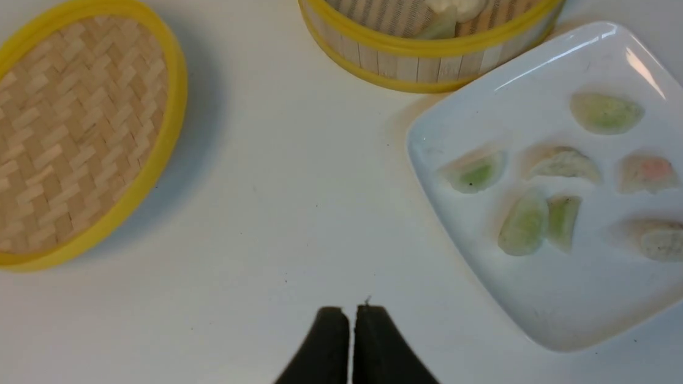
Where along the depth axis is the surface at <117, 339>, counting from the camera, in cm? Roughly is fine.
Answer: ~46 centimetres
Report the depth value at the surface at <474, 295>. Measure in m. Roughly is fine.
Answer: ~0.45 metres
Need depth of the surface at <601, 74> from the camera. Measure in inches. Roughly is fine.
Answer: ~20 inches
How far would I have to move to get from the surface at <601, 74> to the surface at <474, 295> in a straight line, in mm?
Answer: ~232 millimetres
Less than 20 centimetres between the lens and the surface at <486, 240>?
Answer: no
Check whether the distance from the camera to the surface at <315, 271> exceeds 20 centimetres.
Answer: yes
